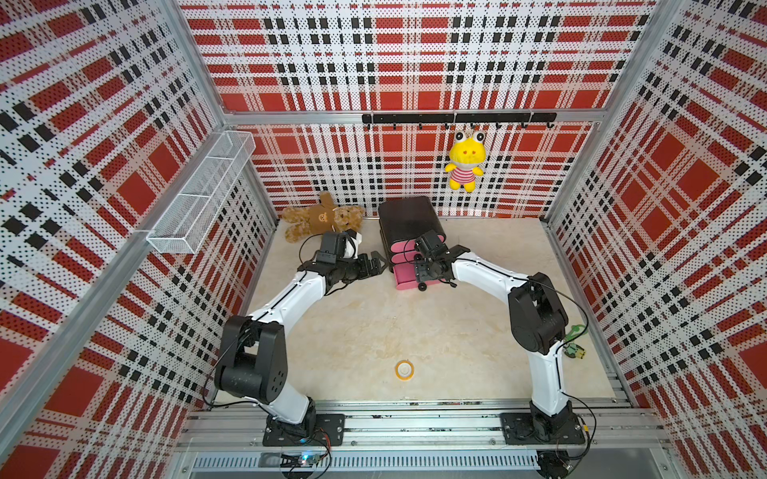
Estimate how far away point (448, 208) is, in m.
1.274
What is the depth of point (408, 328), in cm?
93.6
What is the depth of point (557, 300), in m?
0.560
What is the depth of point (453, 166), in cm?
101.1
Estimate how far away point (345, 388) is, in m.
0.832
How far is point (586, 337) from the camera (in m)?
0.912
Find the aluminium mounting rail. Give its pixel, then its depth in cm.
(381, 426), 76.5 cm
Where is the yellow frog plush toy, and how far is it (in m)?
(467, 151), 0.930 m
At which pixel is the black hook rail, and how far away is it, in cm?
(420, 121), 90.0 cm
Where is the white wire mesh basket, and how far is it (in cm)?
(187, 222), 71.0 cm
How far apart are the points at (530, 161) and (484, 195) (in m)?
0.217
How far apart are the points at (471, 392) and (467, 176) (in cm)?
68.4
